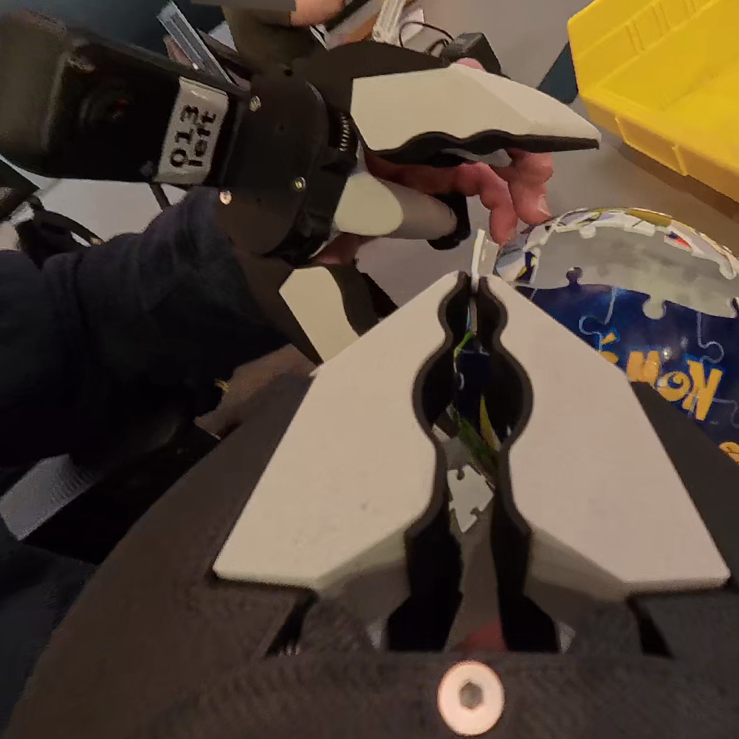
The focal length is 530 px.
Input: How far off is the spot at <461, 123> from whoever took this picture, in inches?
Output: roughly 6.6 inches
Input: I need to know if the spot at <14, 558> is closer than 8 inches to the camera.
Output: no
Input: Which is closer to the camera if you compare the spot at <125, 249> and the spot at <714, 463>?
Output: the spot at <714, 463>
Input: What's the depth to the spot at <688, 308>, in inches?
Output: roughly 5.6 inches
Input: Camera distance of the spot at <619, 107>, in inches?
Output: roughly 13.5 inches
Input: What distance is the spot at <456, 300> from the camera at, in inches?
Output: roughly 4.7 inches
